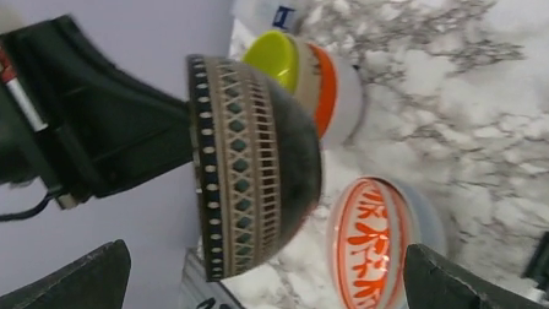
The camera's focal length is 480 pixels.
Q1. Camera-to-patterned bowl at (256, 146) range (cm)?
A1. 19.7 centimeters

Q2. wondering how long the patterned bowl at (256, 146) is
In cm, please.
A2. 8.7 centimeters

